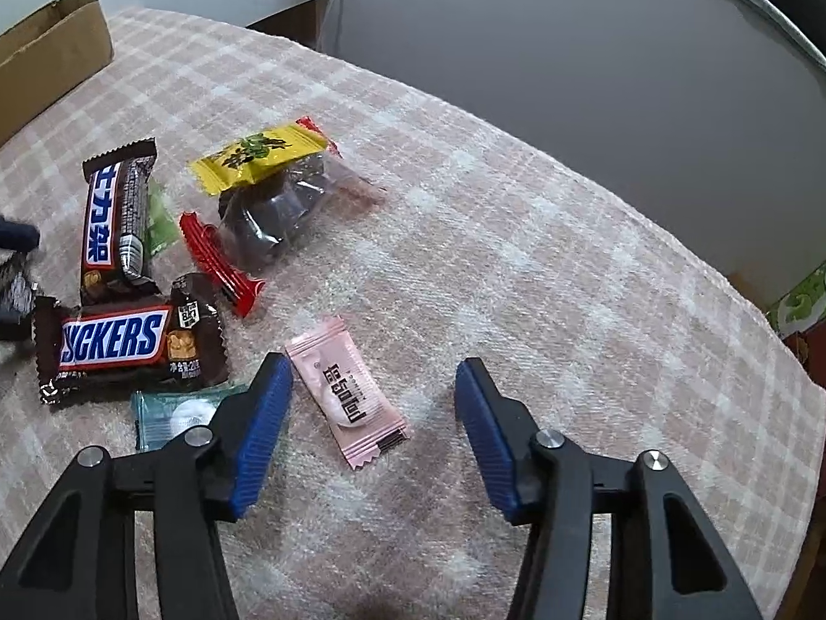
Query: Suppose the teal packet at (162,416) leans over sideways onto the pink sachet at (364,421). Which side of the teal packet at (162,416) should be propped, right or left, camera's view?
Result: right
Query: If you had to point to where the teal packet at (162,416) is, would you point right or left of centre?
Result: left
